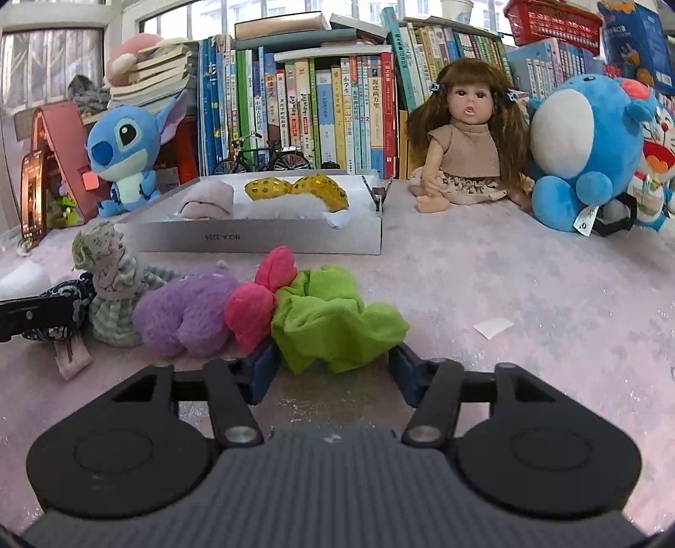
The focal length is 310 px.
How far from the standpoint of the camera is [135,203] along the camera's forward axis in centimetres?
43.9

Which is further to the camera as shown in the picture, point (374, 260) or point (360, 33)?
point (360, 33)

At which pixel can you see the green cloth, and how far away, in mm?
(333, 321), 124 mm

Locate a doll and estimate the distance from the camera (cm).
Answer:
(464, 139), 39.5 cm

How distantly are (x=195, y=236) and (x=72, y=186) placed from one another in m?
0.374

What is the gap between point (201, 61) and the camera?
1.434 feet

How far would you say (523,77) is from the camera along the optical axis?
41.5 centimetres

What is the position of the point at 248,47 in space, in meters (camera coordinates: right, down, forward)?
(-0.153, -0.395, 0.443)

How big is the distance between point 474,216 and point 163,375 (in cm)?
38.2

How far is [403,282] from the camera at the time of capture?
0.241 meters

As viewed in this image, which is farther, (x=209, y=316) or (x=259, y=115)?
(x=259, y=115)

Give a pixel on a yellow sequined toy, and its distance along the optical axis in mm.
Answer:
(299,190), 330 mm

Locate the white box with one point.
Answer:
[261,243]

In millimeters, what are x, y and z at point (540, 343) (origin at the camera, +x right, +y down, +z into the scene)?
(135, 49, 170)

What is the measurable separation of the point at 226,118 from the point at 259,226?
342 millimetres

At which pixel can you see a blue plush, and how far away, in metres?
[586, 148], 0.261 metres

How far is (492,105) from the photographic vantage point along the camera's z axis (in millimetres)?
357

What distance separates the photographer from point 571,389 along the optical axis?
134 millimetres

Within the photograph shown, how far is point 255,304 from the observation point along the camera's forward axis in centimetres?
15.4

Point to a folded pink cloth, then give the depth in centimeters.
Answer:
(206, 200), 34.6 centimeters

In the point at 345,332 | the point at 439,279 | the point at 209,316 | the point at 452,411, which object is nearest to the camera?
the point at 452,411

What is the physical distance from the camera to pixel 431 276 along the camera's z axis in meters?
0.248

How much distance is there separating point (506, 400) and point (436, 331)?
0.128 meters
